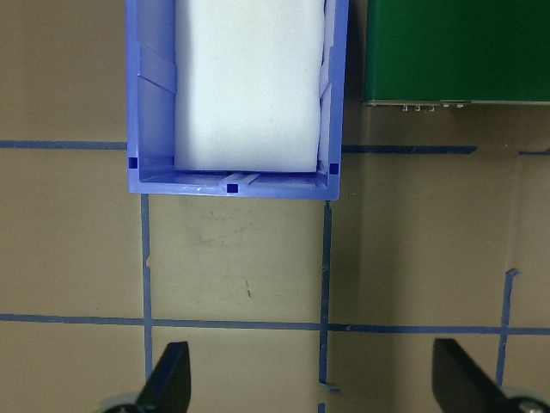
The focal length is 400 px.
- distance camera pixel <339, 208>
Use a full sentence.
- From the viewpoint of this photo, pixel <339, 208> is 58.2 cm away.
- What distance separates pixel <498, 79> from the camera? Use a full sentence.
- The camera is separated from pixel <498, 79> by 45.2 cm.
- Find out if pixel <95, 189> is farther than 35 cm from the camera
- Yep
